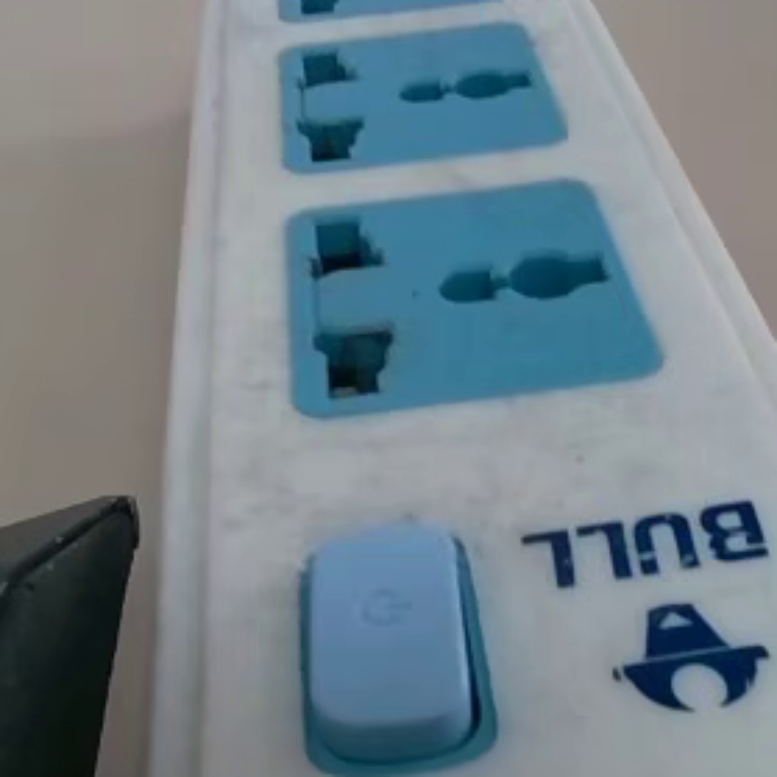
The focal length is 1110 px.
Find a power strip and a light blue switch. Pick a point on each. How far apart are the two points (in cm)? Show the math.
Power strip: pixel (566, 728), depth ≈ 7.2 cm
Light blue switch: pixel (385, 600), depth ≈ 7.6 cm
Gap in the image plane ≈ 1.4 cm
Depth gap = 7.6 - 7.2 = 0.4 cm
Distance = √(gap in the image plane² + depth gap²) = √(1.4² + 0.4²) = 1.5 cm
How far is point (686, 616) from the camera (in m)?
0.076
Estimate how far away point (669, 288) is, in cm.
10.2
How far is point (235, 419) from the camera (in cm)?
9.5
